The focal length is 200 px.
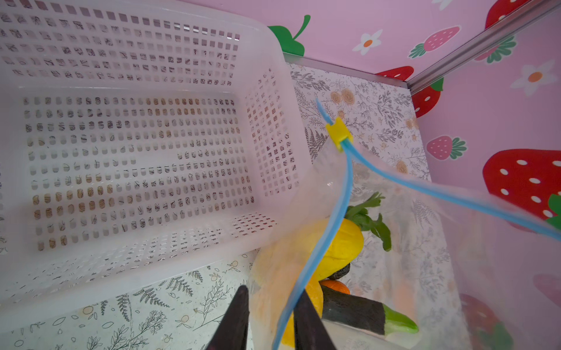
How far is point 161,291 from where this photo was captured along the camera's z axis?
254 mm

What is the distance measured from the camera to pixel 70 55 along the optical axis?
0.728 feet

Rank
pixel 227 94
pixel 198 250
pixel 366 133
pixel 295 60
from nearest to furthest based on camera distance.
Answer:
pixel 198 250 → pixel 227 94 → pixel 295 60 → pixel 366 133

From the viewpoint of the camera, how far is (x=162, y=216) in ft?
0.876

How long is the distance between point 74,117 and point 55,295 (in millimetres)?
205

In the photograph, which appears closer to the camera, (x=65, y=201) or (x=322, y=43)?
(x=65, y=201)

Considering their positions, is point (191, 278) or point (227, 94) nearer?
point (191, 278)

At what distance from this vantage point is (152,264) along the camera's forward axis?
176 millimetres

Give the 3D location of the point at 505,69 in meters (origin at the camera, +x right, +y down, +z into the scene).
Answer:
(0.542, -0.251, 0.457)

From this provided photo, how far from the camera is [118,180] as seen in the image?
0.253m

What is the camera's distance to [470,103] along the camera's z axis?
512mm

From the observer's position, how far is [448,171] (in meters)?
0.560

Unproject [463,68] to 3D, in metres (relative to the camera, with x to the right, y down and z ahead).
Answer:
(0.510, -0.289, 0.523)

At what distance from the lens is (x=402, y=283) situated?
1.416 ft

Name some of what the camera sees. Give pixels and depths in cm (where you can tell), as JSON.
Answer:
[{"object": "basket", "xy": [266, 91], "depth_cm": 28.7}, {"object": "blue zipper", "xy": [333, 218]}, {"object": "food", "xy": [342, 242]}, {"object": "yellow slider", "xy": [338, 133]}, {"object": "zip-top bag", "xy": [425, 242], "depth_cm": 48.7}]

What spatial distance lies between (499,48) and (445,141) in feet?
0.705

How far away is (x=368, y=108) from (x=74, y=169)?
1.858ft

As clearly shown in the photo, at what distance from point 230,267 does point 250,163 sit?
155mm
